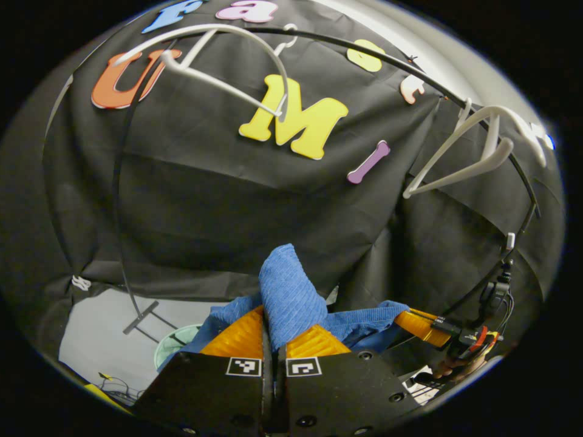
Query: What is the true 3D distance from the blue garment seen at (286, 291) to the point at (258, 351)?
Result: 55 mm
Query: With the blue garment seen at (286, 291) as zero, what's the depth of the point at (327, 92)?
Result: 418 mm
Query: what depth is the point at (424, 215) at
Result: 860 mm
Query: I want to know how far the point at (138, 142) is from the point at (284, 281).
Result: 632 mm
Query: From where the camera stands, is the point at (238, 341) or the point at (138, 142) closer?
Result: the point at (238, 341)
Query: Now find how far the point at (293, 76) is from the point at (424, 215).
Result: 941 mm
Query: which of the point at (284, 281) and the point at (293, 76) does the camera see from farther away
Result: the point at (293, 76)
